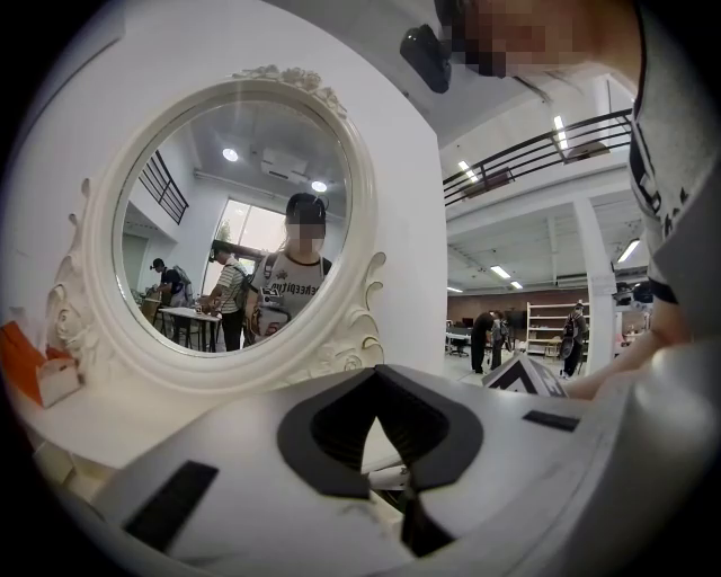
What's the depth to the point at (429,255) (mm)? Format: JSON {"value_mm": 508}
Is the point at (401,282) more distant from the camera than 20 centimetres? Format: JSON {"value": true}
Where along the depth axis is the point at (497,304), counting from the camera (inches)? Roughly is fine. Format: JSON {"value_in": 124}
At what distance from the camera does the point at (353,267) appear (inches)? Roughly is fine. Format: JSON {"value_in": 12}
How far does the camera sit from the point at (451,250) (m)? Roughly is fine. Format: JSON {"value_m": 2.94}
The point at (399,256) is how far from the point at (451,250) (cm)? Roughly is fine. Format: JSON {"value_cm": 296}
